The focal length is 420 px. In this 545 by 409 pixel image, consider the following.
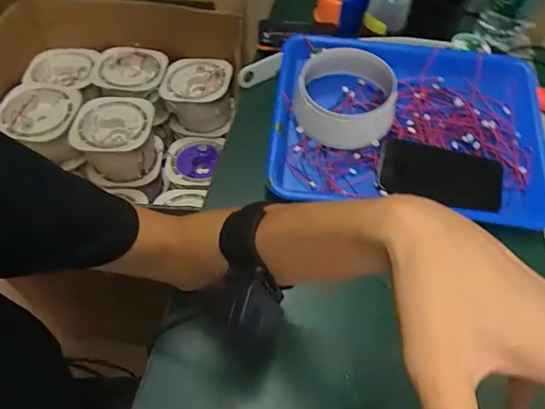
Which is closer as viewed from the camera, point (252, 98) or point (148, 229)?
point (148, 229)

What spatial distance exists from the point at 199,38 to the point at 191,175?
28.4 cm

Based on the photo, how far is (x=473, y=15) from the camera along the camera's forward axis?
74.7 centimetres

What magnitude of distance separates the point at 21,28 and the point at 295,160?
0.657 meters

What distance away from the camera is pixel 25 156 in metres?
0.276

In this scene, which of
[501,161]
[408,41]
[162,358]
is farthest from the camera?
[408,41]

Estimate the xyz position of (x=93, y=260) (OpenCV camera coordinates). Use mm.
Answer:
(-133, 41, 313)

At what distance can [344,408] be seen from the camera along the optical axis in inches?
20.65

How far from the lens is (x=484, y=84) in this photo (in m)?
0.566

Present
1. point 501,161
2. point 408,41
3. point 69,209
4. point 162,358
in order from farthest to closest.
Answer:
point 408,41 > point 501,161 > point 162,358 > point 69,209

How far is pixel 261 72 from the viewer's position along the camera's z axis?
0.604 meters

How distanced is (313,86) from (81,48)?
0.572 meters

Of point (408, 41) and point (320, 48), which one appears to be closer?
point (320, 48)

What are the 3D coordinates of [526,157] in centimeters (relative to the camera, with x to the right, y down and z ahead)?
(31.8, -5.9, 52.8)

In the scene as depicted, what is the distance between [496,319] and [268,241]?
0.151 m

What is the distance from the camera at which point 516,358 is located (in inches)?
6.66

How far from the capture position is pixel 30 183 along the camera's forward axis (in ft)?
0.932

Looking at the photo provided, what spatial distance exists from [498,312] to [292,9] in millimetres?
768

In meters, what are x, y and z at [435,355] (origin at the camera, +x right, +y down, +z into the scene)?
(0.066, 0.061, 0.171)

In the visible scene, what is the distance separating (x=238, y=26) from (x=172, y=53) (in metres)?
0.166

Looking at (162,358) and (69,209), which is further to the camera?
(162,358)

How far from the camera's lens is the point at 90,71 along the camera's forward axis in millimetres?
851

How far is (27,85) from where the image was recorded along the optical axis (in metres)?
0.803
